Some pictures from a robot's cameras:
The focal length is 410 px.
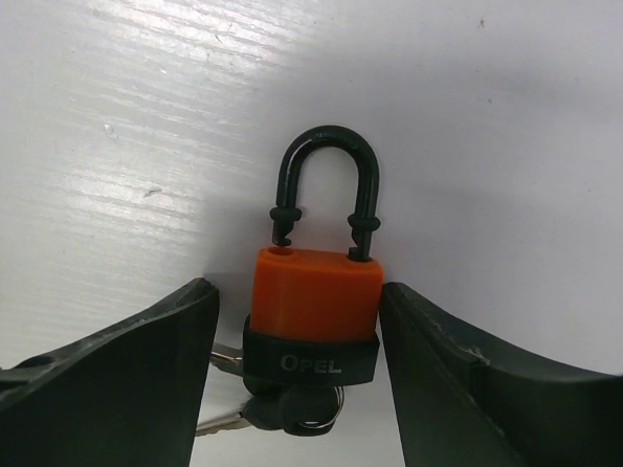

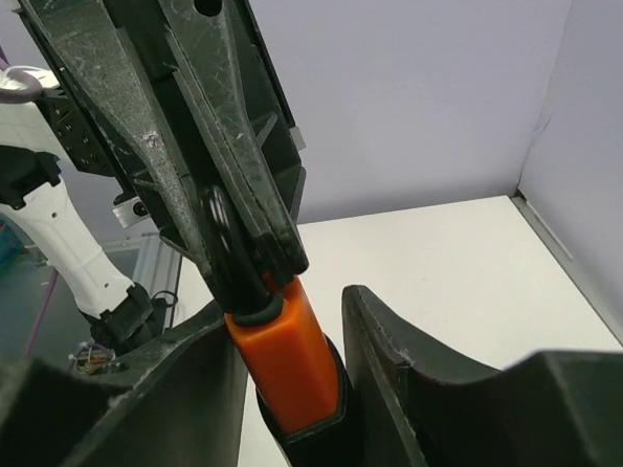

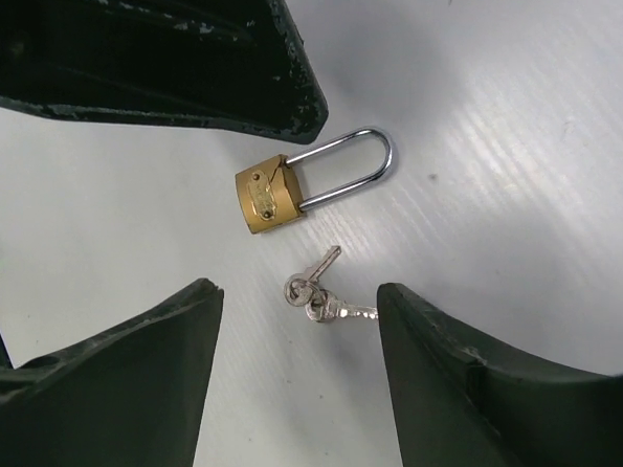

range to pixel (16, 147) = 279 mm.
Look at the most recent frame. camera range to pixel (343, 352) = 183 mm.
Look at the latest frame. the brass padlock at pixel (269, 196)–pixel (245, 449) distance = 128 mm.
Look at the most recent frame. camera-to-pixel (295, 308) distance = 193 mm.
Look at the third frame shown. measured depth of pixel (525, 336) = 154 mm.
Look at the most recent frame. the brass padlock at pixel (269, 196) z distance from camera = 186 mm.
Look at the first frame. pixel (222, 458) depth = 179 mm.
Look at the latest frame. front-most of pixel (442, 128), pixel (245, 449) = Pixel (442, 128).
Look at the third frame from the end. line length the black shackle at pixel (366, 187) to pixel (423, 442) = 75 mm.
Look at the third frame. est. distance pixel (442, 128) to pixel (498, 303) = 72 mm.
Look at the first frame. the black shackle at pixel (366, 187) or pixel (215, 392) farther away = Pixel (215, 392).
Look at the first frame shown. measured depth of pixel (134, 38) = 124 mm.
